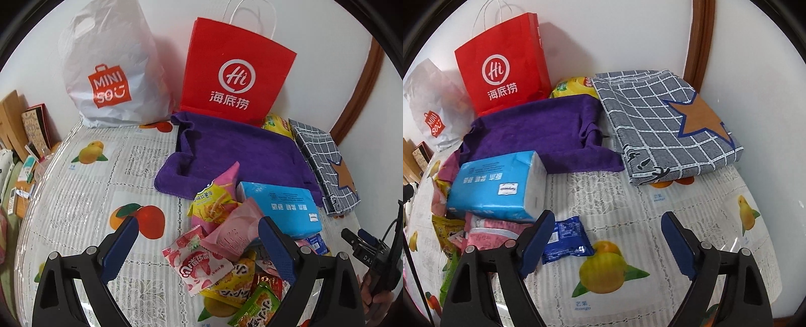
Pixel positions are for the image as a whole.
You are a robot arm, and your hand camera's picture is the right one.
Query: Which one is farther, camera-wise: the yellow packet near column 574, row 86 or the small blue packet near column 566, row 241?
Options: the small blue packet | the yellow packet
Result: the yellow packet
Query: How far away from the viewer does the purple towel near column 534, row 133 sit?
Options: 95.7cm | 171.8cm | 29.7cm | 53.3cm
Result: 29.7cm
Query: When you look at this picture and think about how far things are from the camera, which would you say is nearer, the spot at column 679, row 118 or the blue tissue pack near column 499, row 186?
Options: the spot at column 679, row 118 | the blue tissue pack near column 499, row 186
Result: the blue tissue pack near column 499, row 186
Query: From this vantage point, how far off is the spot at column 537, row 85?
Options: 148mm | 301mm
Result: 301mm
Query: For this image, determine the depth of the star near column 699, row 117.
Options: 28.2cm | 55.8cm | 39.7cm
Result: 28.2cm
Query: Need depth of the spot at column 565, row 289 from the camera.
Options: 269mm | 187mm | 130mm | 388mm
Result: 130mm
